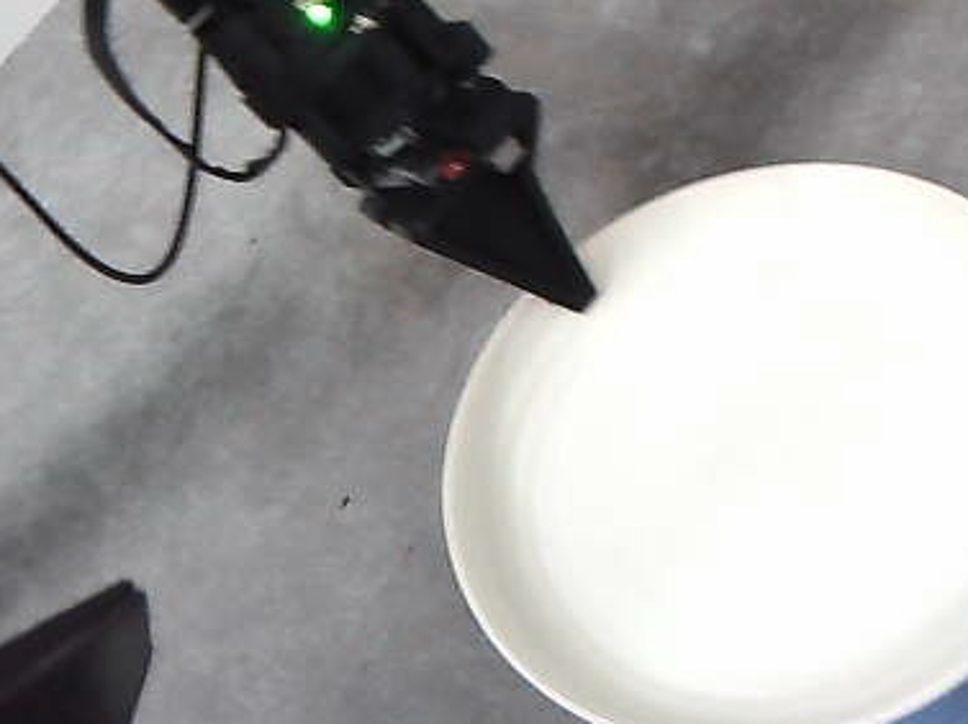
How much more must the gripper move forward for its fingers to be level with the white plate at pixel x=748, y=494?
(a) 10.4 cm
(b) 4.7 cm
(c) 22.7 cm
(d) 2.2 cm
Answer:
c
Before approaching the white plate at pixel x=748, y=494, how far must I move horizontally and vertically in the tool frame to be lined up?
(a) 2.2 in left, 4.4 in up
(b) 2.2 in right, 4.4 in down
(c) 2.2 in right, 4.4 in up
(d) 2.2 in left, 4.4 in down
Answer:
b
